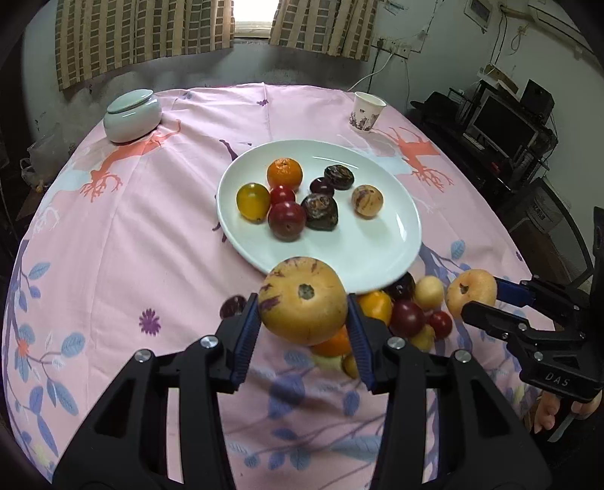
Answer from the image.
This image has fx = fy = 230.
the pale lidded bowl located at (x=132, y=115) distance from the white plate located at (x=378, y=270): 499 mm
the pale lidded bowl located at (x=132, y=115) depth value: 311 mm
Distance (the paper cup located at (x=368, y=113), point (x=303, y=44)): 645 mm
